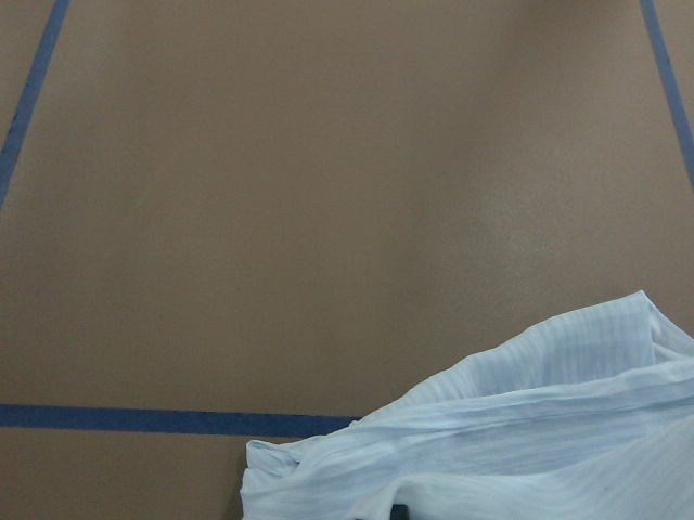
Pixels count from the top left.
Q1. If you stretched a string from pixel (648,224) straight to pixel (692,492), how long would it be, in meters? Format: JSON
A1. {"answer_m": 0.144}

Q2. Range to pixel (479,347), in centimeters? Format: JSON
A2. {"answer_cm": 25.4}

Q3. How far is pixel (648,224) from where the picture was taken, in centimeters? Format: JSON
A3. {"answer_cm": 28.7}

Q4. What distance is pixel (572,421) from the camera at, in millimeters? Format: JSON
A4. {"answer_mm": 231}

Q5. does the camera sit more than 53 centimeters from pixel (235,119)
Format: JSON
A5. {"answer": false}

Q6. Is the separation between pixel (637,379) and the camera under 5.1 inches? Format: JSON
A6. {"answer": false}

